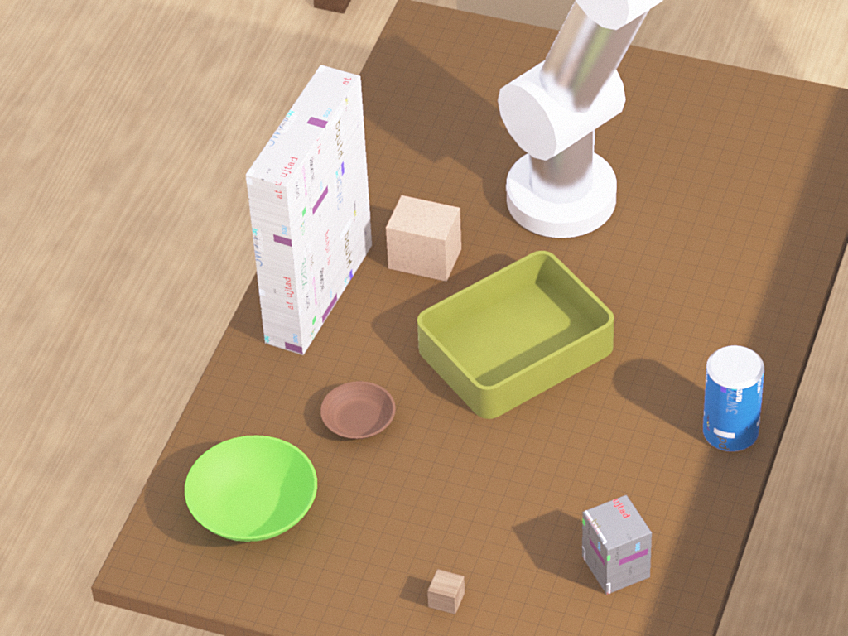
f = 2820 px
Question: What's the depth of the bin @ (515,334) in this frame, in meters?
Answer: 3.48 meters

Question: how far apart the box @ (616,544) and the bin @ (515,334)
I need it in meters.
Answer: 0.41 meters

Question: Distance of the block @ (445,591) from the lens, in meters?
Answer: 3.18 meters

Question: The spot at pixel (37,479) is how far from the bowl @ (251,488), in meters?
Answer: 0.90 meters

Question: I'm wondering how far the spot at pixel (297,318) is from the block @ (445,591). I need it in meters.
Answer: 0.43 meters

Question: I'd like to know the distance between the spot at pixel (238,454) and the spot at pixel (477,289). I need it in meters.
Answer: 0.37 meters

